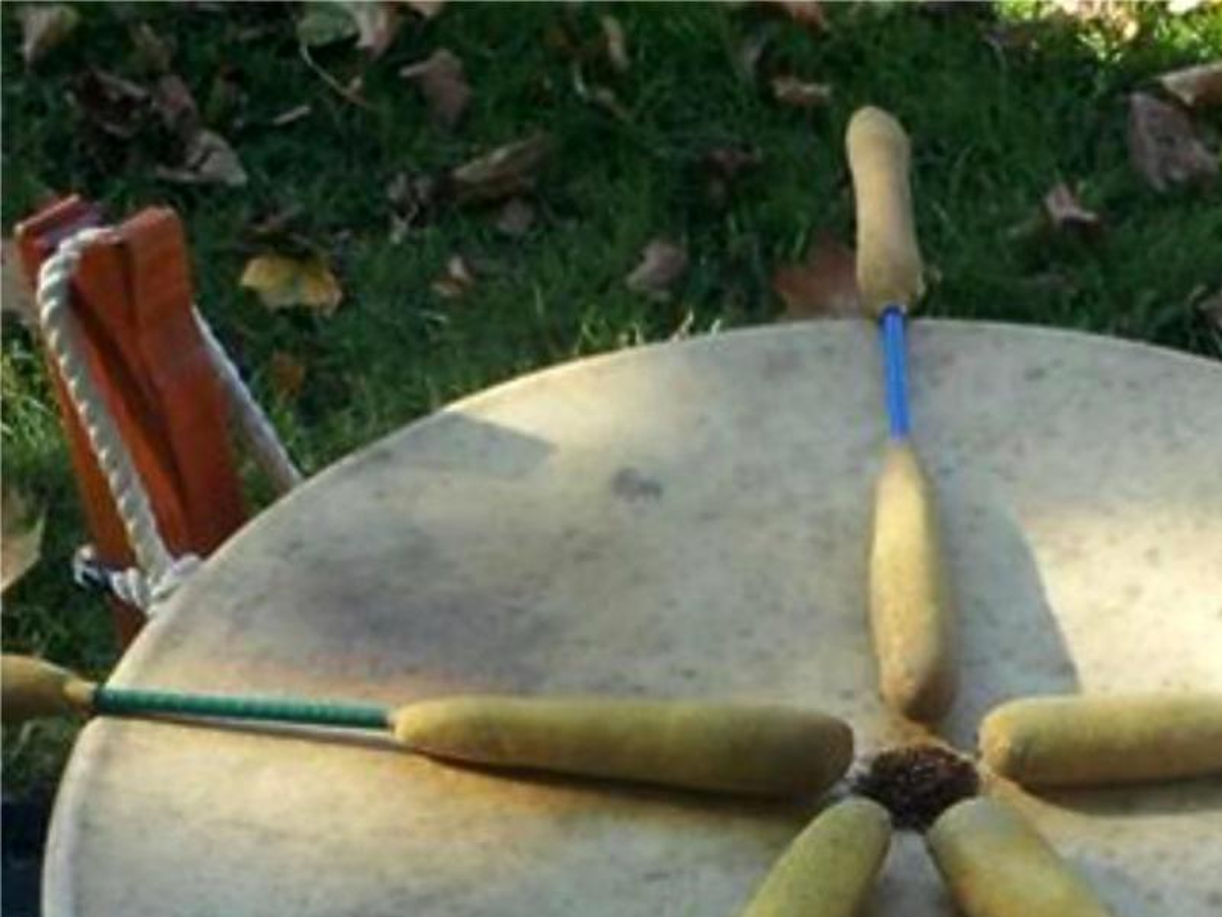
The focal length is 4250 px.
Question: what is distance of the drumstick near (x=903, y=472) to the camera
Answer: roughly 1.81 m

